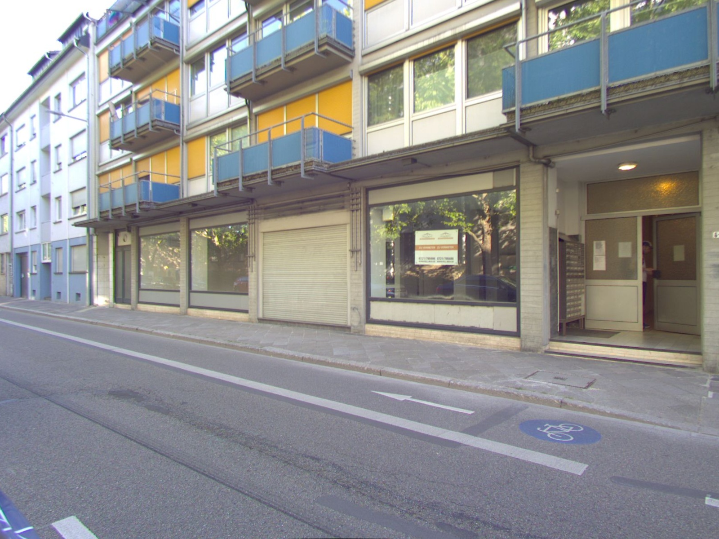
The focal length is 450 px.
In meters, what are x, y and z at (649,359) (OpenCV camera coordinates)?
(4.48, 1.36, 7.13)

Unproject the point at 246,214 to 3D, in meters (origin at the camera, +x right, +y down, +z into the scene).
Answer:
(-3.45, -1.60, 13.46)

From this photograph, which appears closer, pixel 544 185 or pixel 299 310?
pixel 544 185

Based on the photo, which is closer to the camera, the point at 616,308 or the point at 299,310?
the point at 616,308

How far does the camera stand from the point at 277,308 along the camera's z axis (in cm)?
1247

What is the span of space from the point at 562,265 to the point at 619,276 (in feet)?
6.05

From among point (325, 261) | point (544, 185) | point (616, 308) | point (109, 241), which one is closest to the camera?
point (544, 185)

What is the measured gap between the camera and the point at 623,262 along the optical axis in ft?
30.5

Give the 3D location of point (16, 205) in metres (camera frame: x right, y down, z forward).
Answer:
(-23.62, -4.27, 30.02)

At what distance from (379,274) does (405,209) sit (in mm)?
1649

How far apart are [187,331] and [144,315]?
18.3 feet

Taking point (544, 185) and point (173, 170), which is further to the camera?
point (173, 170)

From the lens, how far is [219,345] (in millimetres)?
9977

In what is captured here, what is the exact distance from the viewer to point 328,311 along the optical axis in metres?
11.3

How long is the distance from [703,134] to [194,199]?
1192 centimetres

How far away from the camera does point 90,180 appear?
21.0m

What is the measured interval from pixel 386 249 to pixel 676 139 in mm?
5938

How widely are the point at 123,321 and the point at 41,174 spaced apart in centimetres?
1803

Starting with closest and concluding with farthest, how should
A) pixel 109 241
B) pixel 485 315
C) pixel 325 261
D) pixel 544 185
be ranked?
pixel 544 185 → pixel 485 315 → pixel 325 261 → pixel 109 241

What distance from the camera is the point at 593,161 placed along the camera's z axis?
811cm

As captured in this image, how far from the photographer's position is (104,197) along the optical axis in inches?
655

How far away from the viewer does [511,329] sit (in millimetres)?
8332

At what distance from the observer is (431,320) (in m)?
9.37
